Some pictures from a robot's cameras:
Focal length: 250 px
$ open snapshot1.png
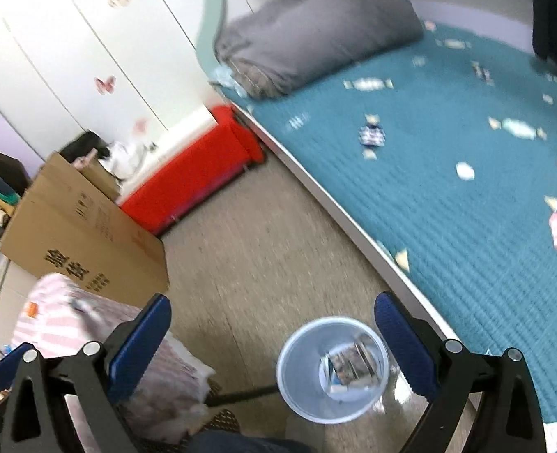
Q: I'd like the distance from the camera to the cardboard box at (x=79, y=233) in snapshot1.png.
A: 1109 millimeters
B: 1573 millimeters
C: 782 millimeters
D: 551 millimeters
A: C: 782 millimeters
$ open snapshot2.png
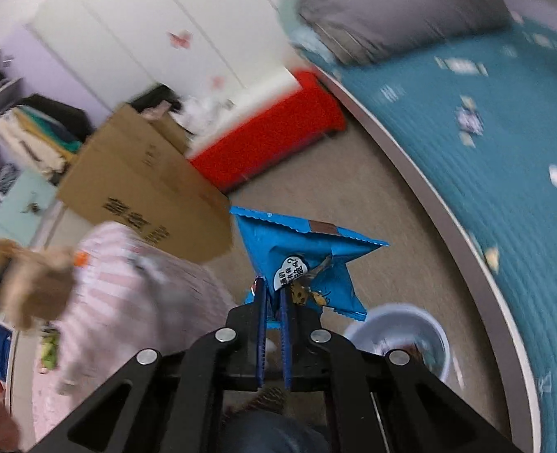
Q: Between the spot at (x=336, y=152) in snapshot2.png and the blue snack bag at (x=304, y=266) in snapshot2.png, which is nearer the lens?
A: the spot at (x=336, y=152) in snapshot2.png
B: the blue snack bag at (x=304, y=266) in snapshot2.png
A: B: the blue snack bag at (x=304, y=266) in snapshot2.png
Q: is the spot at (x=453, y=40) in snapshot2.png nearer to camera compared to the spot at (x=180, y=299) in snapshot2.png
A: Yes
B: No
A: B: No
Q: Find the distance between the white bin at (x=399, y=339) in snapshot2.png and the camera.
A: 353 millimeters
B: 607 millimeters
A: B: 607 millimeters
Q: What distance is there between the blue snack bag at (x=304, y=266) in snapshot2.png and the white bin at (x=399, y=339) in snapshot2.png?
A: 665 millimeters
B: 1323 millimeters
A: A: 665 millimeters
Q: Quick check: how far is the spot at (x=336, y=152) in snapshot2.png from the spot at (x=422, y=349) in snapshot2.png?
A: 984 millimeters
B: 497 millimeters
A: A: 984 millimeters
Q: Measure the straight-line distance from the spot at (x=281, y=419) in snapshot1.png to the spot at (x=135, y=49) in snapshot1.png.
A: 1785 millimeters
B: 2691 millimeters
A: A: 1785 millimeters
